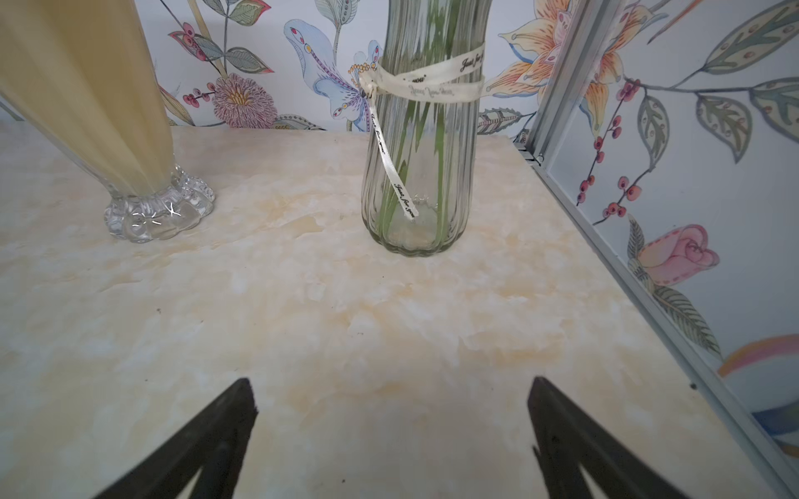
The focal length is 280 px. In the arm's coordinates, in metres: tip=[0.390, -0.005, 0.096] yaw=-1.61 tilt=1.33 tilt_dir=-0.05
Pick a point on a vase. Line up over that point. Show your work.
Vase: at (79, 84)
Where the gripper would land: (384, 469)
Gap right in the image ~ -0.203 m
Gap up in the image ~ 0.151 m
Image right, in the arm's axes = (cos(yaw), sin(yaw)) = (cos(-1.61), sin(-1.61)) = (-0.039, -0.999)
Image up, in the arm's axes = (-sin(yaw), cos(yaw)) = (0.999, -0.039)
Move = gap right * image right + gap up * image up = -0.203 * (-0.039, -0.999) + 0.151 * (0.999, -0.039) = (0.159, 0.197) m
Target = tip + move = (0.390, -0.005) + (0.159, 0.197) = (0.549, 0.192) m
Distance to move = sqrt(0.159**2 + 0.197**2) = 0.253 m
Lined up already (within 0.02 m)? 0.253 >= 0.02, so no
